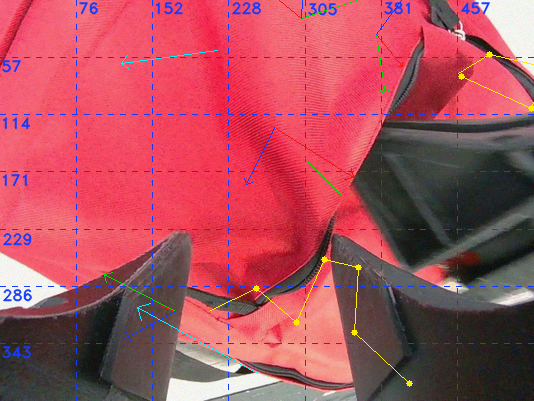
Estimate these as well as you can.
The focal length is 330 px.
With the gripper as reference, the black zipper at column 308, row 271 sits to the right.
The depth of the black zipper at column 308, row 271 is 17.6 cm.
